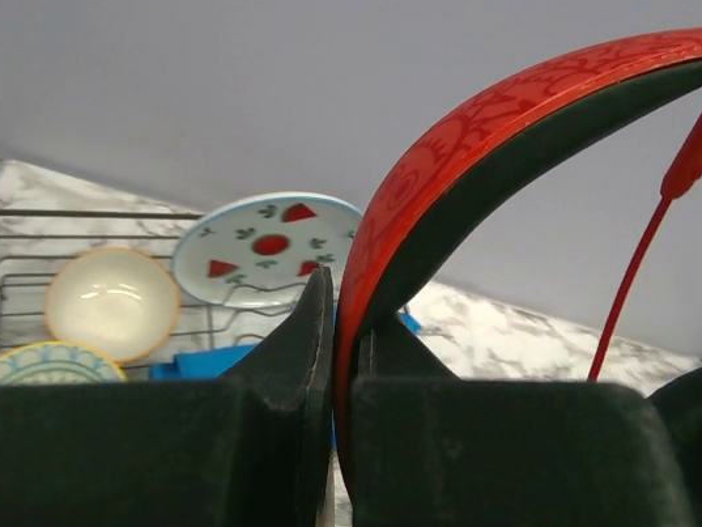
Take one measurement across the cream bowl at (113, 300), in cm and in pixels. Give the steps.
Physical span ≈ 11.5 cm
Edge pixels: (55, 278), (175, 325)
Span in the image = sqrt((175 - 55)^2 + (325 - 278)^2) = 129 px
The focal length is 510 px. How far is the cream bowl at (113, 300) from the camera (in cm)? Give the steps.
Depth = focal length * physical span / span in the image = 510 * 11.5 / 129 = 45.5 cm
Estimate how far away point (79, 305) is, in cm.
48.6
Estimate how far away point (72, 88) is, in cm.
49.3
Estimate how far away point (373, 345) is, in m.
0.09
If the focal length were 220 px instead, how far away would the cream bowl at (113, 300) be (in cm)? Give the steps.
Depth = focal length * physical span / span in the image = 220 * 11.5 / 129 = 19.6 cm
